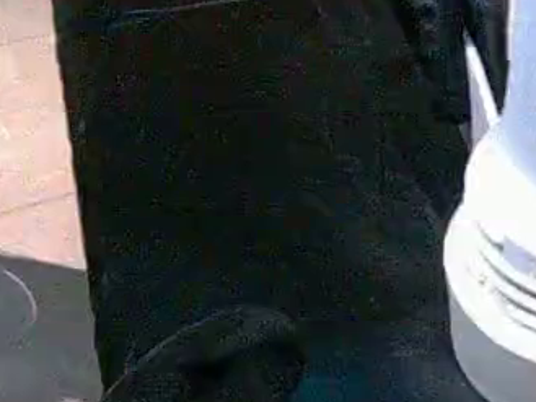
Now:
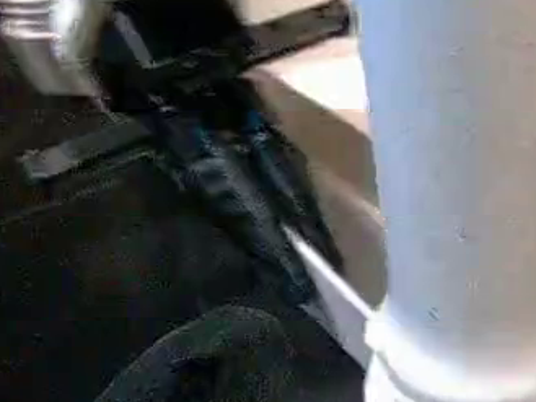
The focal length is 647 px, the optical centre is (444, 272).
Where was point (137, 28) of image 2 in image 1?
out of view
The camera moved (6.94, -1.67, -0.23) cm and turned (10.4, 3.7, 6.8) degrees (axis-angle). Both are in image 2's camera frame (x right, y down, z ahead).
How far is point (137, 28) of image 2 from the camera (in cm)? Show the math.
Same point in image 1: out of view, so can't triangulate
Depth ~ 22.5 cm
